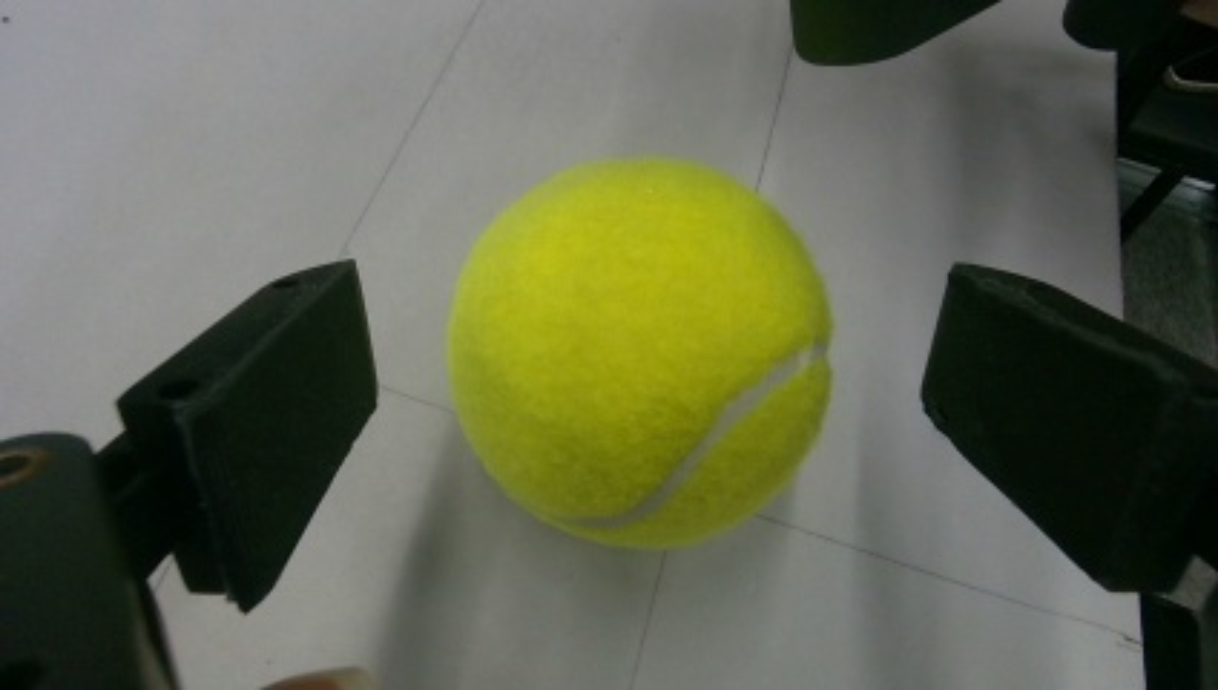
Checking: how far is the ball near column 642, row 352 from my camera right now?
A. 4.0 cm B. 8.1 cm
B
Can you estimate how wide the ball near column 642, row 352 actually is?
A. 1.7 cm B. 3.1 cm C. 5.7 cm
C
